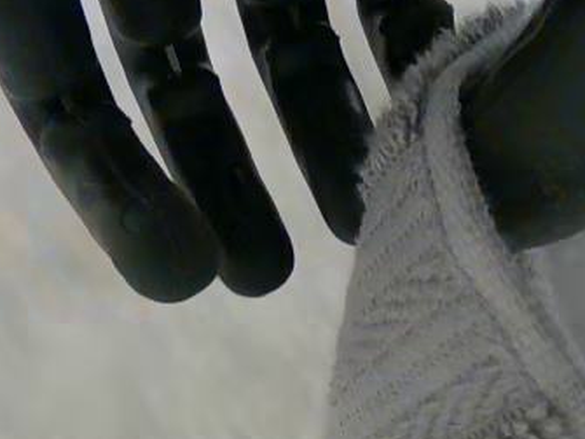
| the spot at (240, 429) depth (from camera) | 54 cm |
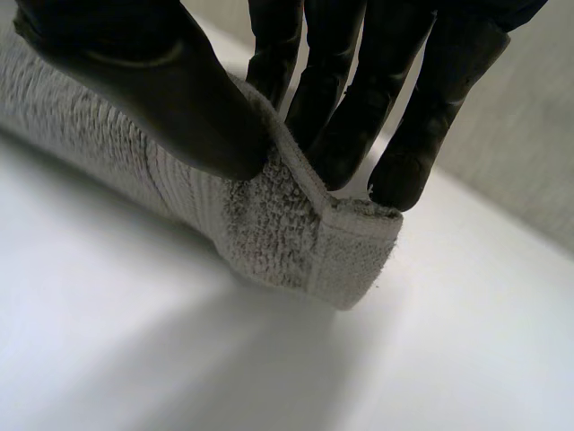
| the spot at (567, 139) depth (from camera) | 50 cm |
